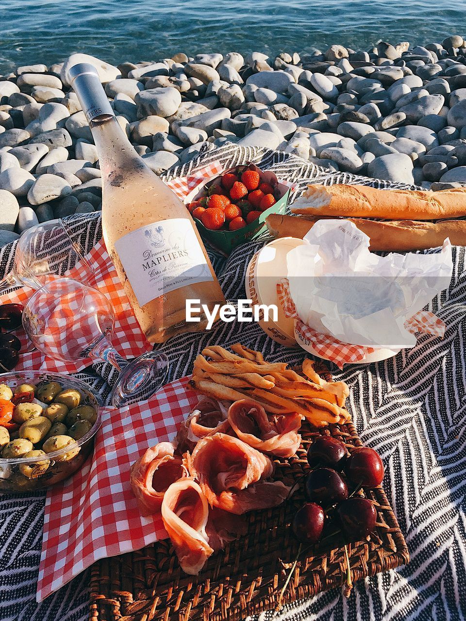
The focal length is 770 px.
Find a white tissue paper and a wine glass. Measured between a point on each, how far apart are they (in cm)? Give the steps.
White tissue paper: at (362, 285), depth ≈ 69.2 cm
Wine glass: at (88, 336), depth ≈ 68.8 cm
Offset across the image ≈ 24.9 cm
Depth offset = 69.2 - 68.8 = 0.4 cm
Distance = √(offset across the image² + depth offset²) = √(24.9² + 0.4²) = 24.9 cm
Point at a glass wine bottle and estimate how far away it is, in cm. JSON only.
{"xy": [144, 226], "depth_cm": 74.3}
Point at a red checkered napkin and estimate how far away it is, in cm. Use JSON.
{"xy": [108, 491], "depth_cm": 59.4}
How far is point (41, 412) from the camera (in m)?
0.609
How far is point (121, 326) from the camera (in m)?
0.792
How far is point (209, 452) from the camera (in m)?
0.585
